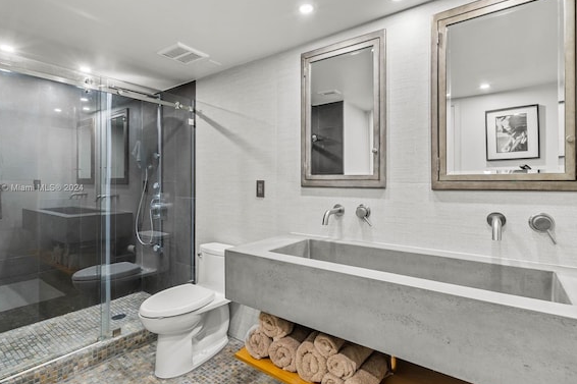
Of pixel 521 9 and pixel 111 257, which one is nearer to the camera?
pixel 521 9

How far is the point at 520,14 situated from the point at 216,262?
230 centimetres

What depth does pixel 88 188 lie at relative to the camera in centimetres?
225

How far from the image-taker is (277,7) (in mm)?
1642

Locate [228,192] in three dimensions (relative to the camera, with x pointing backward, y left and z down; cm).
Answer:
(-250, 49, 0)

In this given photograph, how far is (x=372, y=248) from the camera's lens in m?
1.71

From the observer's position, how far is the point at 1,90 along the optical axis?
1854 millimetres

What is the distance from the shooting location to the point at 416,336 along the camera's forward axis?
1.04 meters

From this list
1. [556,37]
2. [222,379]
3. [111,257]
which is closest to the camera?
[556,37]

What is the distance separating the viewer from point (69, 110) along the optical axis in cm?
220

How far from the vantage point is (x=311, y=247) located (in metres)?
1.94

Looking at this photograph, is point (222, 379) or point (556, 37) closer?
point (556, 37)

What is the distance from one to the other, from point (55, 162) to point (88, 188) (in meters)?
0.27

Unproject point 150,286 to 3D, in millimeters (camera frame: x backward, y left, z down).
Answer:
(-2787, 1271, 870)

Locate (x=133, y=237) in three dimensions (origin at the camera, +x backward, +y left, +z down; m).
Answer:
(-2.63, 1.35, 0.40)

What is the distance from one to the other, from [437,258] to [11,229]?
8.63 ft

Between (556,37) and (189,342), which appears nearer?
(556,37)

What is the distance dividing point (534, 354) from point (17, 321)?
285 cm

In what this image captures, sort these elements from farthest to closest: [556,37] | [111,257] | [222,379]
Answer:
[111,257]
[222,379]
[556,37]

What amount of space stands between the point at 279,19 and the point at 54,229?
2.16 metres

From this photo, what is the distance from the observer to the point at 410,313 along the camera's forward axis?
1.05 m

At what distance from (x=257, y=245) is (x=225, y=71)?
1.58 m

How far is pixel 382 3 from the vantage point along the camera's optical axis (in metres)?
1.61
